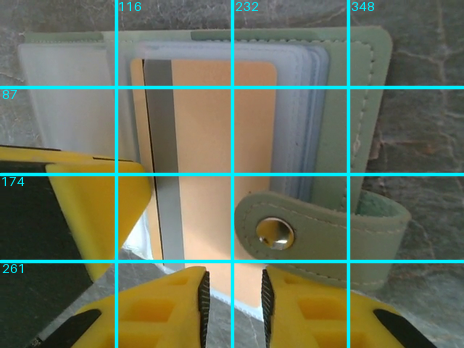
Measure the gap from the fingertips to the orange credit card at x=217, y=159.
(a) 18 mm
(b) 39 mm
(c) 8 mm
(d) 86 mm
(b) 39 mm

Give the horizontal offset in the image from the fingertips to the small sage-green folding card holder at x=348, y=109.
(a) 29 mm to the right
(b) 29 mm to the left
(a) 29 mm to the right

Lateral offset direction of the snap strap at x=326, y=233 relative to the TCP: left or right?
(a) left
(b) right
(b) right

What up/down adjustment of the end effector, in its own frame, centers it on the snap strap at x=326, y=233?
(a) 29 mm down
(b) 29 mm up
(b) 29 mm up

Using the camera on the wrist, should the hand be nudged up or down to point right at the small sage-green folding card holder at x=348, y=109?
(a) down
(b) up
(b) up

